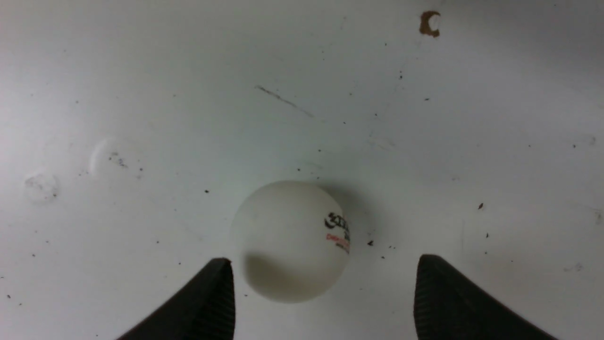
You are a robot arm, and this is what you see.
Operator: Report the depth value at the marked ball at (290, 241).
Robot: Looks like 12.7 centimeters.
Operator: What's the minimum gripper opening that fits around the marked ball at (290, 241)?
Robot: Around 3.6 centimeters, I'd say.
